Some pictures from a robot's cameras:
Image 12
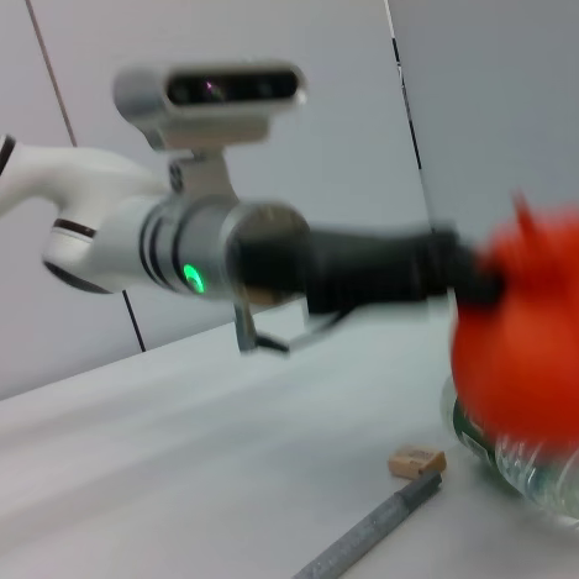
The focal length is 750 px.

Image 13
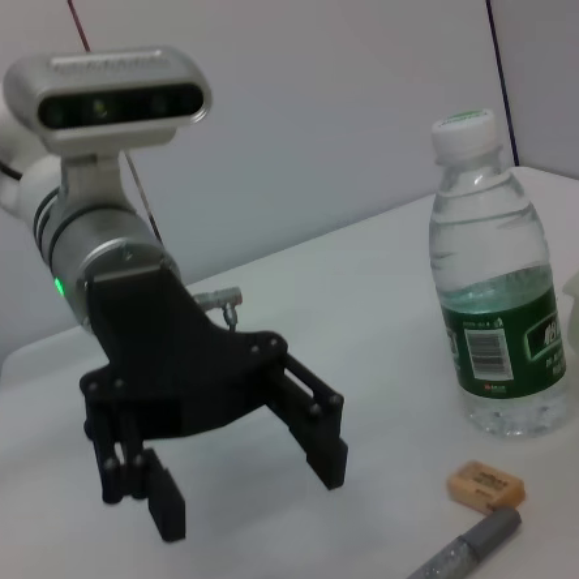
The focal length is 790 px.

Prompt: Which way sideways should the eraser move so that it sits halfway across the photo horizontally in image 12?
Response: left

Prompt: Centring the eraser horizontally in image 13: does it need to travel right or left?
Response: left

